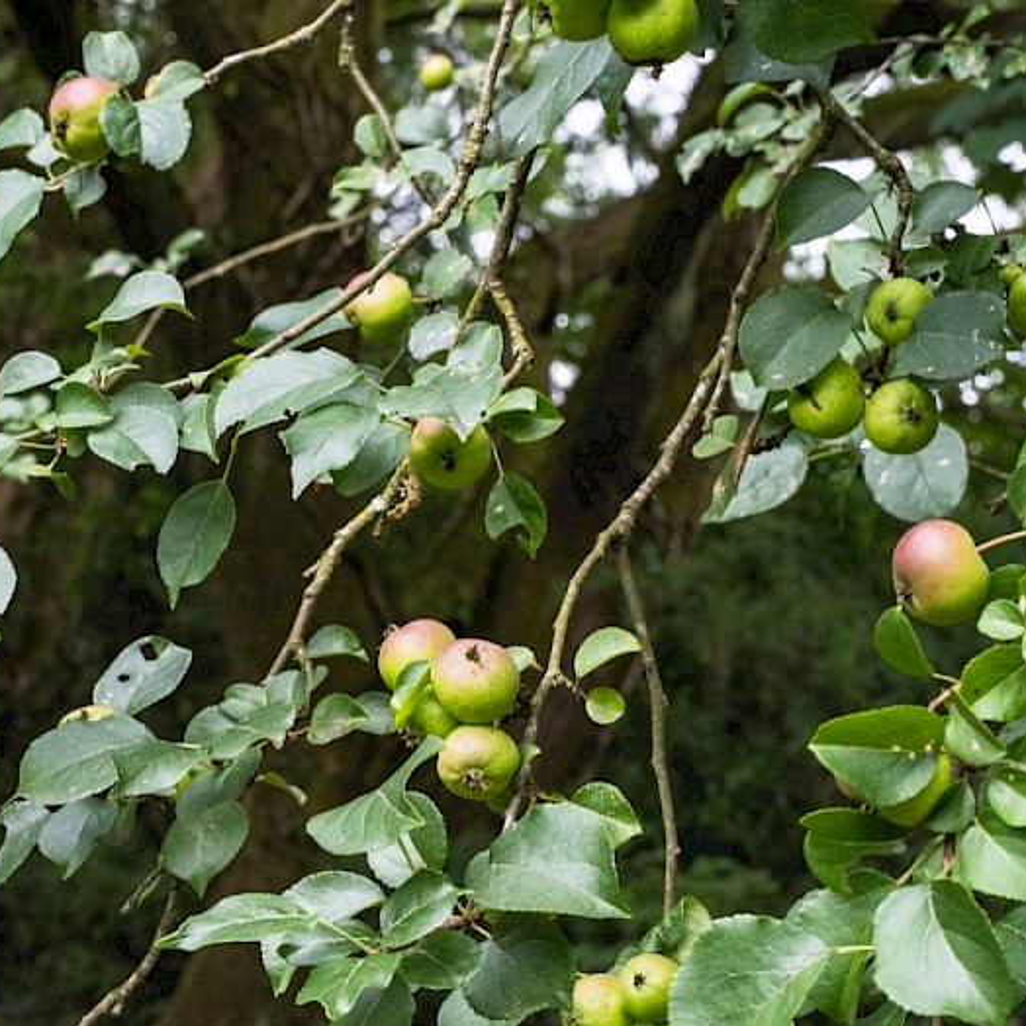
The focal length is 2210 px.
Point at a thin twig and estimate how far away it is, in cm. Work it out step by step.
Location: (654, 731)
Edge pixels: (627, 547), (670, 911)
Size in the image = sqrt((670 - 627)**2 + (911 - 547)**2) = 367 px
Actual size ~ 16.0 cm
Distance from the camera = focal length * actual size / size in the image = 2210 * 16.0 / 367 = 96.3 cm
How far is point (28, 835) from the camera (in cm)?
109.4
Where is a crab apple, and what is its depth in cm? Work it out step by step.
Location: (938, 572)
Edge pixels: (917, 523), (960, 621)
Size in the image = sqrt((960 - 917)**2 + (621 - 523)**2) = 107 px
Actual size ~ 4.4 cm
Distance from the camera = focal length * actual size / size in the image = 2210 * 4.4 / 107 = 90.9 cm
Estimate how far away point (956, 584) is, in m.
0.915
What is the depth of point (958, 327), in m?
1.062
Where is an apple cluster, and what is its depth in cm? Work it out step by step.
Location: (455, 703)
Edge pixels: (412, 621), (504, 792)
Size in the image = sqrt((504 - 412)**2 + (792 - 621)**2) = 194 px
Actual size ~ 8.0 cm
Distance from the camera = focal length * actual size / size in the image = 2210 * 8.0 / 194 = 91.1 cm
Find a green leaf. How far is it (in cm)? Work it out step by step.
Location: (551, 866)
Edge pixels: (466, 870), (615, 866)
Size in the image = sqrt((615 - 466)**2 + (870 - 866)**2) = 149 px
Actual size ~ 5.9 cm
Distance from the camera = focal length * actual size / size in the image = 2210 * 5.9 / 149 = 87.5 cm
